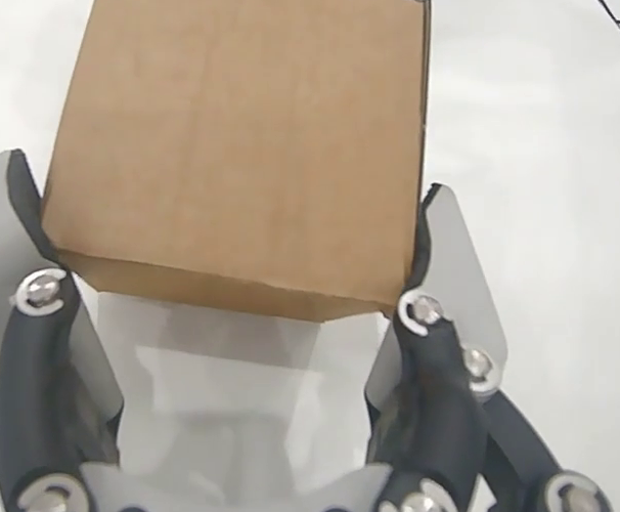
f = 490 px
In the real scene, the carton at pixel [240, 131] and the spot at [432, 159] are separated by 15.1 centimetres, point to point.
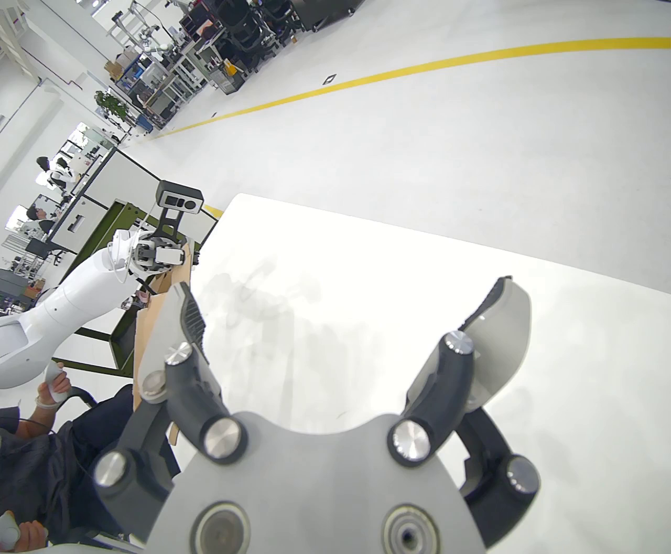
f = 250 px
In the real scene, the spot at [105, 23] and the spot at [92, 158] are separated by 250.2 centimetres, point to point.
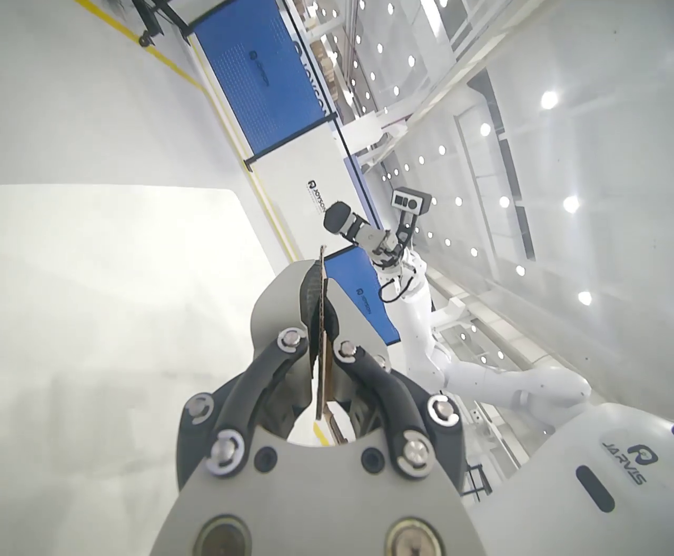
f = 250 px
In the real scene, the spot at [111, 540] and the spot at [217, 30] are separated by 394.7 centimetres, point to point.
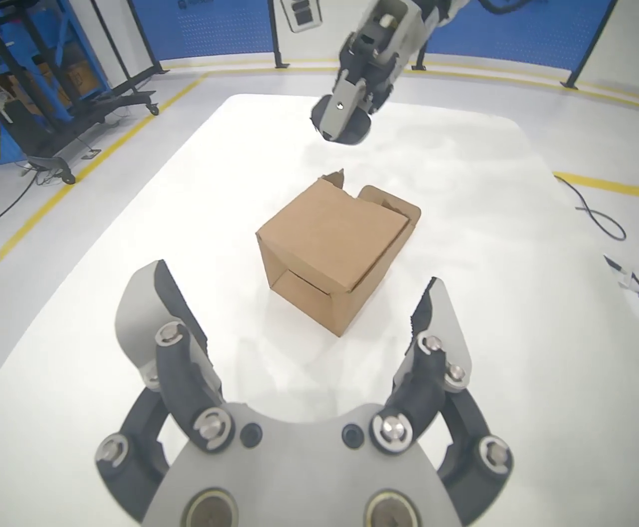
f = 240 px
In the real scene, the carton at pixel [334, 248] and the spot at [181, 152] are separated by 36.3 centimetres, point to point.
